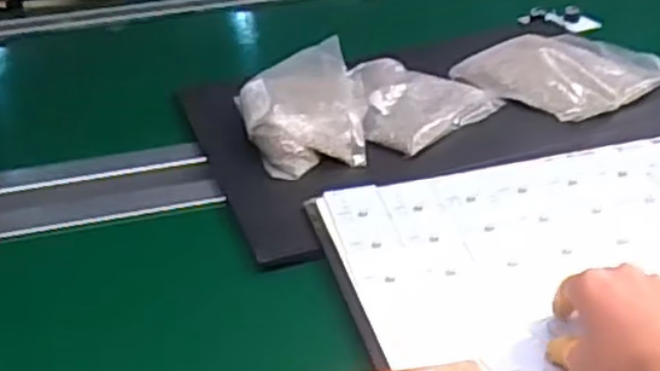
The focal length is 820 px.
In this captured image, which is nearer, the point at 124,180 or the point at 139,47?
the point at 124,180

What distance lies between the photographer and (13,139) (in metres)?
1.18

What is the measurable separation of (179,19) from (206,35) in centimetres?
4.6

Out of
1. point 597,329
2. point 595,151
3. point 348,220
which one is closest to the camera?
point 597,329

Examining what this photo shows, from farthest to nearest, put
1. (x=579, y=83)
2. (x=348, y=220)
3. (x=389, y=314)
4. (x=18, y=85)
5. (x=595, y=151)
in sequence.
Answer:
(x=18, y=85), (x=579, y=83), (x=595, y=151), (x=348, y=220), (x=389, y=314)

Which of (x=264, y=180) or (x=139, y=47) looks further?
(x=139, y=47)

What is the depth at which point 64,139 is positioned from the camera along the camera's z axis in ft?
3.97

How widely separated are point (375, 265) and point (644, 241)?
214 millimetres

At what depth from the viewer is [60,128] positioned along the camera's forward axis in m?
1.20

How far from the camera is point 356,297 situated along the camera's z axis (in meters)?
0.60

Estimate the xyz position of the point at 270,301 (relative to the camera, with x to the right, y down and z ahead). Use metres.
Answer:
(-0.046, 0.091, 0.637)

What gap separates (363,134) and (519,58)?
8.88 inches

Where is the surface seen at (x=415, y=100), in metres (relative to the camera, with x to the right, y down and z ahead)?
(0.085, -0.083, 0.832)

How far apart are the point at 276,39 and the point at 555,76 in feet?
1.88

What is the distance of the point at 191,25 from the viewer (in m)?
1.24

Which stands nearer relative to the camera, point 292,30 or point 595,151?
point 595,151

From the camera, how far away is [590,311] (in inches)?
18.55

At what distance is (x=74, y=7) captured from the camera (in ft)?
4.05

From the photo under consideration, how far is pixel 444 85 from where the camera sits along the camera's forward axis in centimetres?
84.9

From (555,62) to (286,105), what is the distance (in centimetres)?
29.8

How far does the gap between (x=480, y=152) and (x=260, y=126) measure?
0.680 feet

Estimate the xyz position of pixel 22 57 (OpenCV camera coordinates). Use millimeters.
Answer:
(-427, -175, 1171)

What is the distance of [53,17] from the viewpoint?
4.003 feet
